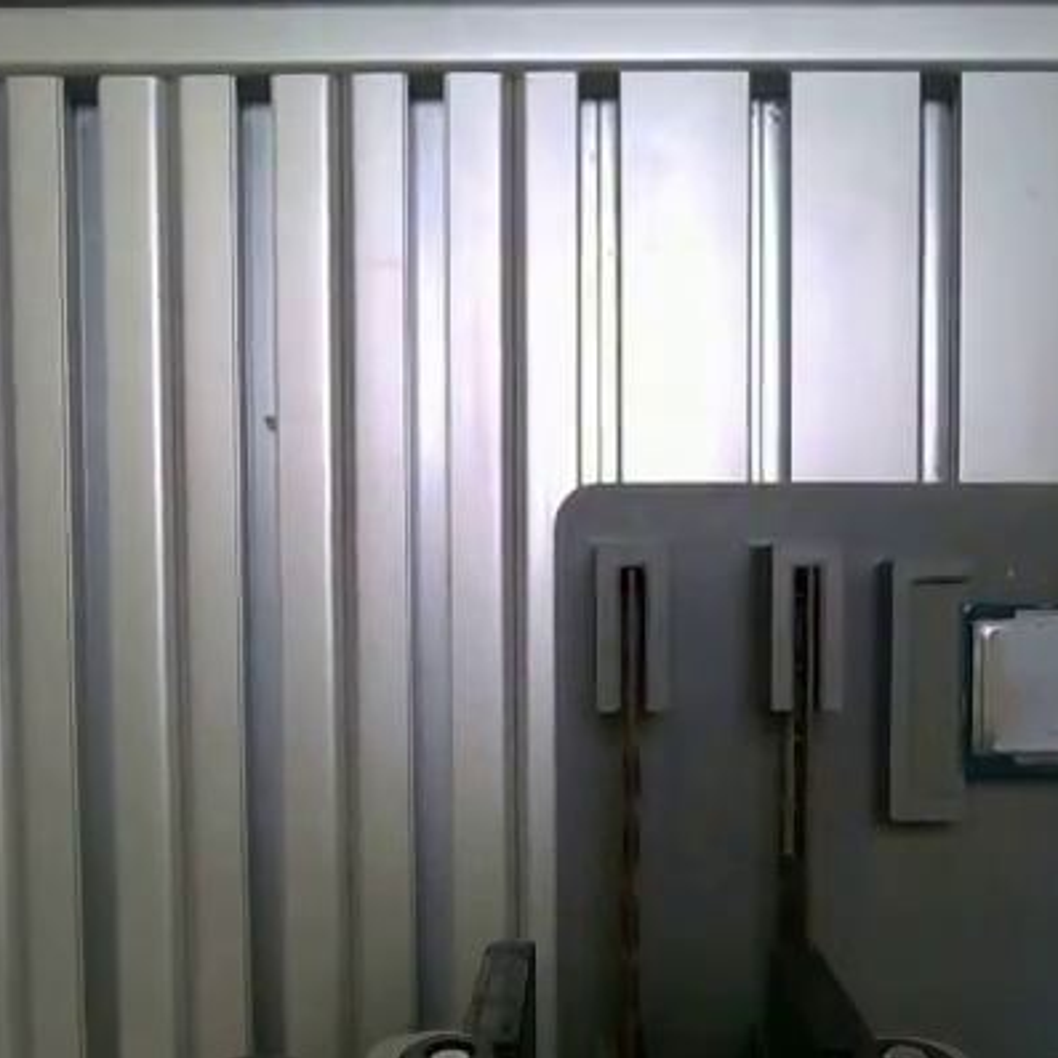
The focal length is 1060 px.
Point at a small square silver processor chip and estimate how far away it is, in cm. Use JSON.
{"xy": [1043, 664], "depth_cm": 22.5}
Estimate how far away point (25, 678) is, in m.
0.244
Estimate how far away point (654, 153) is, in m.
0.240
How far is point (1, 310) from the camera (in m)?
0.242
